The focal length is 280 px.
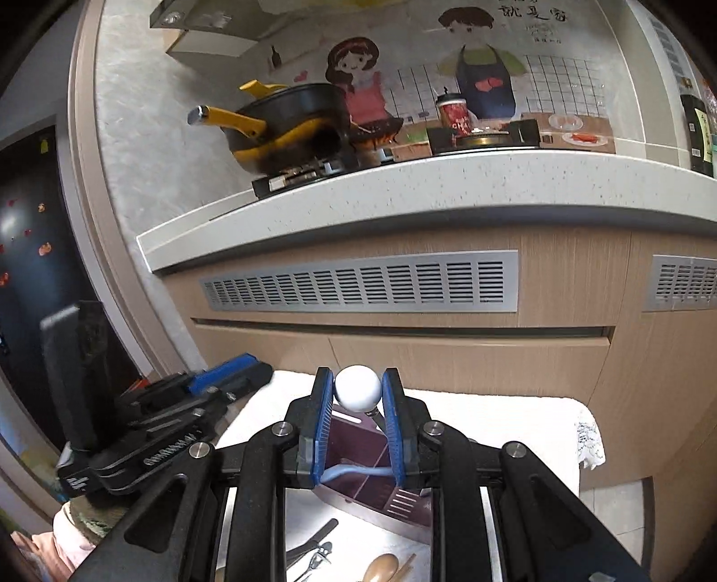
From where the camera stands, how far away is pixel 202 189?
71.1cm

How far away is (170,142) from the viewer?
0.572 meters

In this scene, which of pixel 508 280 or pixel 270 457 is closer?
pixel 270 457

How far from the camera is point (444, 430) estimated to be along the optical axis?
0.248 ft

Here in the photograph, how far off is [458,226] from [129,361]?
2.251 m

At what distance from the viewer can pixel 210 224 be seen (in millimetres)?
394

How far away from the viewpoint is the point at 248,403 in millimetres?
479

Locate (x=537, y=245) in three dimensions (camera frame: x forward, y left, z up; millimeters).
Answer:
(248, -195, 64)

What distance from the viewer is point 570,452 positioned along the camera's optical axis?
9.21 inches

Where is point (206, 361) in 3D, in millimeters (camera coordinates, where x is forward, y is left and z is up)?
(734, 455, -174)

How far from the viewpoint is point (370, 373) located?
11.8 cm

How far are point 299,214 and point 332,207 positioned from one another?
0.049m

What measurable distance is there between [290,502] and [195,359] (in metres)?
0.582

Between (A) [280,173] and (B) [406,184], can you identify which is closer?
(B) [406,184]

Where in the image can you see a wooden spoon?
[381, 567]

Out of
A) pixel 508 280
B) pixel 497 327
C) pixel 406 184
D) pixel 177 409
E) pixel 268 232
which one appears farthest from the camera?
pixel 268 232

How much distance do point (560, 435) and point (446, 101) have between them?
2.488 ft

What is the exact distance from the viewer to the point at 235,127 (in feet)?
1.255
